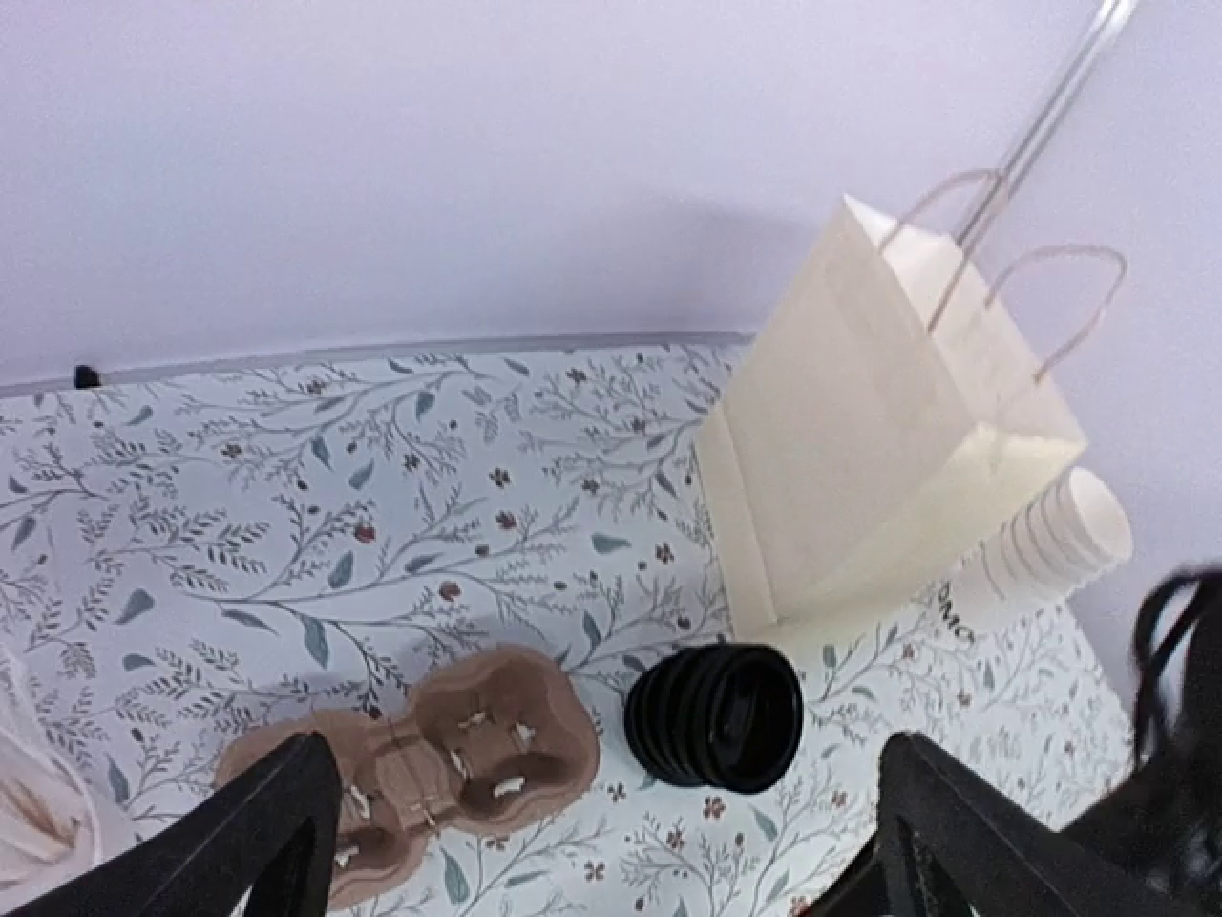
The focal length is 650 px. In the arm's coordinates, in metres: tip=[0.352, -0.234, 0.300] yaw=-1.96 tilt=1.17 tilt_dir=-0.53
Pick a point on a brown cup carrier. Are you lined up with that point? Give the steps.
Brown cup carrier: at (489, 753)
Where the gripper would land if it went straight down: (443, 867)
Offset right in the picture ≈ 0.022 m
Offset up in the picture ≈ 0.075 m
Picture right, in the arm's axes = (cos(yaw), sin(yaw)) = (cos(-1.96), sin(-1.96)) = (-0.379, -0.925)
Picture up, in the arm's axes = (-sin(yaw), cos(yaw)) = (0.925, -0.379)
Move = offset right × picture right + offset up × picture up = 0.022 × (-0.379, -0.925) + 0.075 × (0.925, -0.379) = (0.061, -0.049) m
Goal = tip + move = (0.352, -0.234) + (0.061, -0.049) = (0.413, -0.283) m
Distance to move = √(0.061² + (-0.049)²) = 0.078 m
Lined up (within 0.02 m)? 0.078 ≥ 0.02, so no
